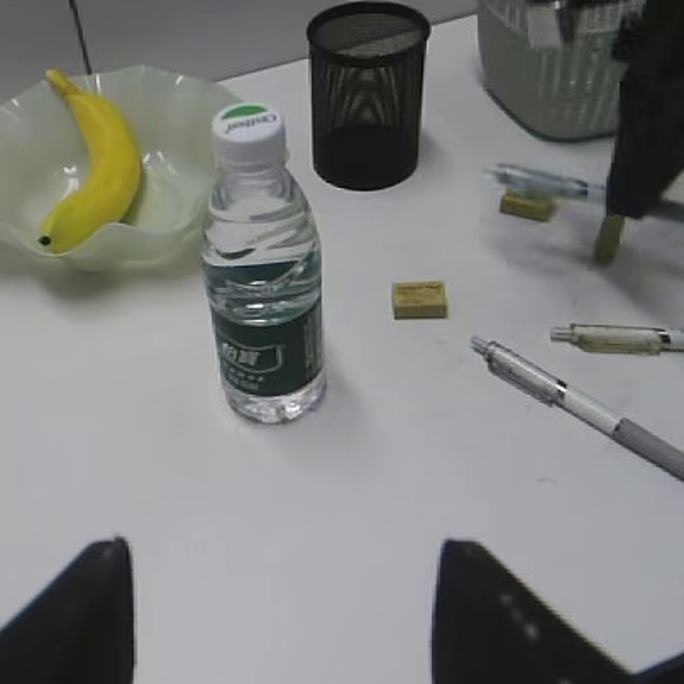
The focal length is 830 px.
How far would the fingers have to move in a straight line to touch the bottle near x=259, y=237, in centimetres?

27.1 centimetres

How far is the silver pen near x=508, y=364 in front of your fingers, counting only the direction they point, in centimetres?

33.9 centimetres

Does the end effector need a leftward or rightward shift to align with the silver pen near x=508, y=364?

Right

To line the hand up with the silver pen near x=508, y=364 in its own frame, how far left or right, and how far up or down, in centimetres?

Right by 13.4 centimetres and down by 9.1 centimetres

